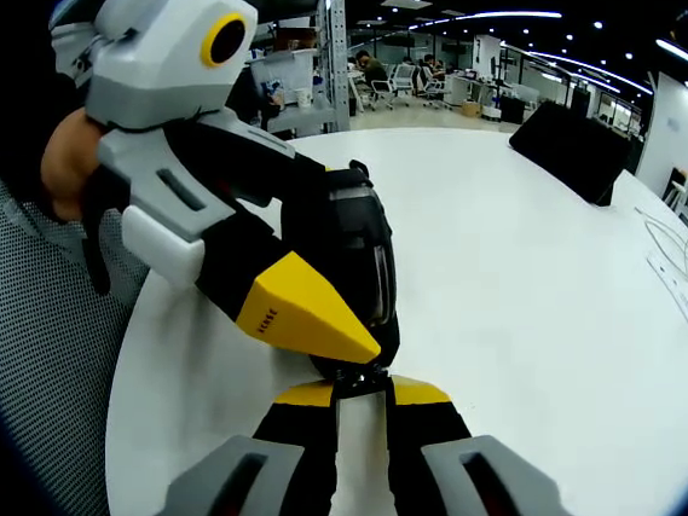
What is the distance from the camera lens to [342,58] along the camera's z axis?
0.684 m

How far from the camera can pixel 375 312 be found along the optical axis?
9.7 cm

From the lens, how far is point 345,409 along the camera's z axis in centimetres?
11.3

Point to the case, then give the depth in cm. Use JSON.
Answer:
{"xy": [363, 260], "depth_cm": 9.1}

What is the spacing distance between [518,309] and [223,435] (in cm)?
19.7

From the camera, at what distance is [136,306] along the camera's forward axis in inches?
6.67

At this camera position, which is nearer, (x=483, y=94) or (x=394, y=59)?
(x=483, y=94)

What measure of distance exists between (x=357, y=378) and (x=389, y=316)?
0.127 ft

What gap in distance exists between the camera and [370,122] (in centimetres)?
320.6

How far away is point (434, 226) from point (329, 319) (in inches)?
6.50

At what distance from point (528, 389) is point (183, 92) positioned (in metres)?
0.229

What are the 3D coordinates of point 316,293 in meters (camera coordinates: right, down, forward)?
(-0.009, 0.012, 0.084)

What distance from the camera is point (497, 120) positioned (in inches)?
139.75

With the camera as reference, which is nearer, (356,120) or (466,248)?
(466,248)

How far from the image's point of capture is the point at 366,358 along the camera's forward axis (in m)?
0.090

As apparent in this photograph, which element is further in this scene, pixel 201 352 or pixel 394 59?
pixel 394 59

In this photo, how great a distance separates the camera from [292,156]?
0.145 m

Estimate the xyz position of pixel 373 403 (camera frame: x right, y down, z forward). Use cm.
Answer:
(1.4, 7.3, 11.5)
